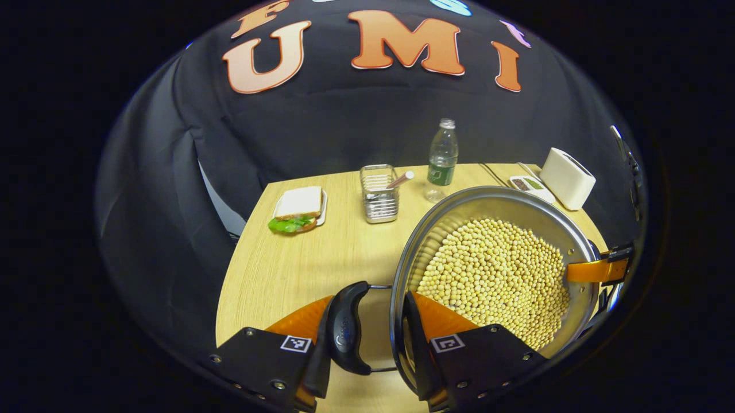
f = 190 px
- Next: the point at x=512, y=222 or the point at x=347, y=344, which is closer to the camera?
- The point at x=347, y=344
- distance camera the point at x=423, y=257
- Roughly 7.1 inches
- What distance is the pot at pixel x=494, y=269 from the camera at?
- Roughly 6.8 inches
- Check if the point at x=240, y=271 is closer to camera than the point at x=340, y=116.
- Yep
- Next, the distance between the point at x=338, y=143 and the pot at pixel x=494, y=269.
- Roughly 20.8 inches
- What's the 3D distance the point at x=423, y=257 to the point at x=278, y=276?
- Roughly 10.1 inches
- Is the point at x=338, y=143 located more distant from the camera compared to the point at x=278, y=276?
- Yep
